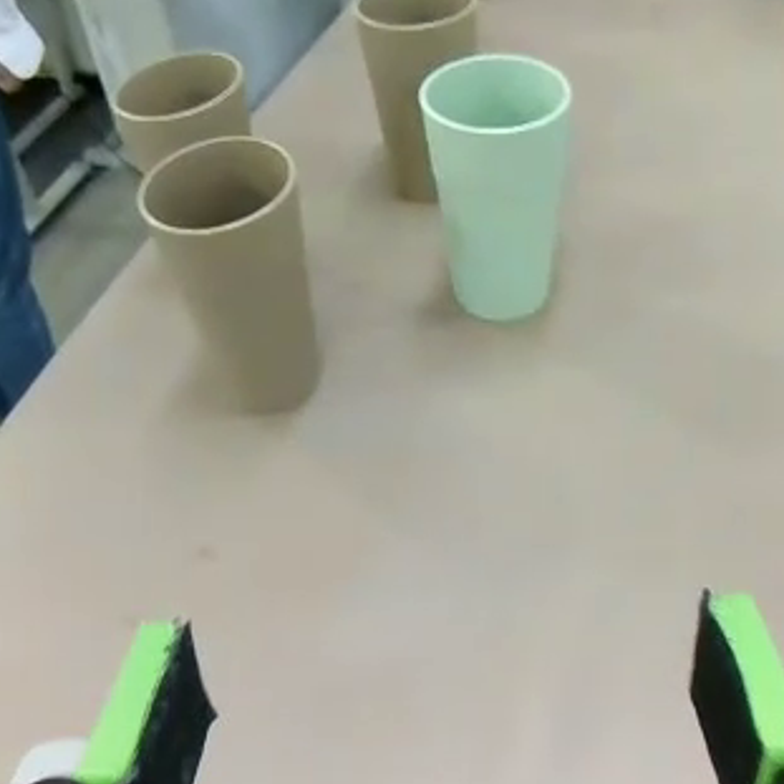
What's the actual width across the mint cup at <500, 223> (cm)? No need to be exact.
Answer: approximately 8 cm
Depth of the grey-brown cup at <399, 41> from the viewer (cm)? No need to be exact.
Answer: approximately 60 cm
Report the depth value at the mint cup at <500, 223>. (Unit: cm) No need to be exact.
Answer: approximately 55 cm
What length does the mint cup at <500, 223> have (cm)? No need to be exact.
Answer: approximately 18 cm
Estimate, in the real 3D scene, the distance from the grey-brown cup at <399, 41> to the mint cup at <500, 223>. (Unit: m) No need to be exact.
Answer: approximately 0.16 m
